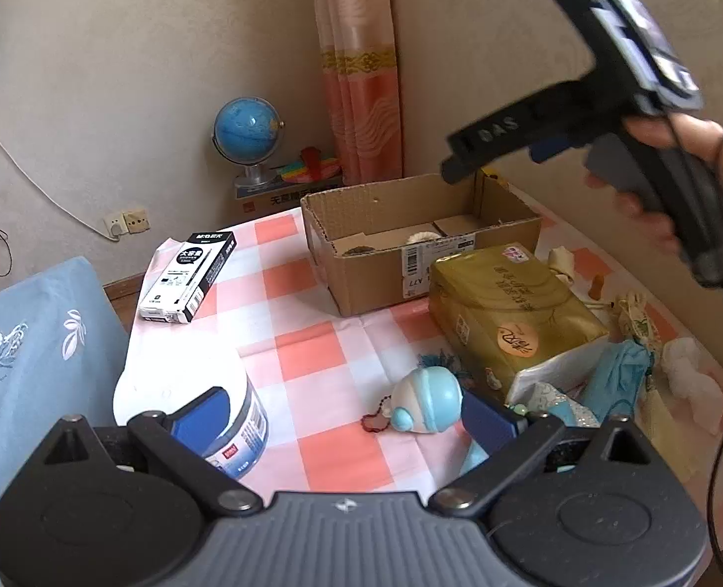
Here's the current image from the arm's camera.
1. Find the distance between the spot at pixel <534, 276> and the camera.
11.1 inches.
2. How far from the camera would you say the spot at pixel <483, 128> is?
7.2 inches.
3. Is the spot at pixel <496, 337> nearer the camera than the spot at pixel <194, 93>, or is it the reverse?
The spot at pixel <496, 337>.
